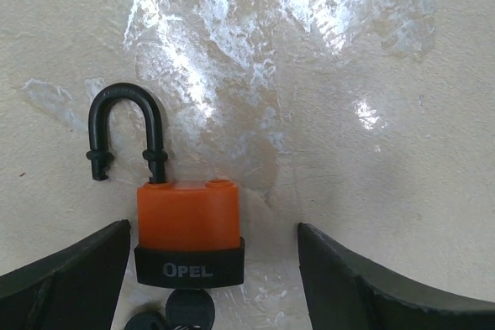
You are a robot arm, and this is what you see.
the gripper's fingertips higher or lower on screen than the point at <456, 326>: higher
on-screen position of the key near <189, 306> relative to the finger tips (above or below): below
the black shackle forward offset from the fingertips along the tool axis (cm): 3
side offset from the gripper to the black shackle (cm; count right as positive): -4
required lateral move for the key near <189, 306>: left
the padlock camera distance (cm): 13
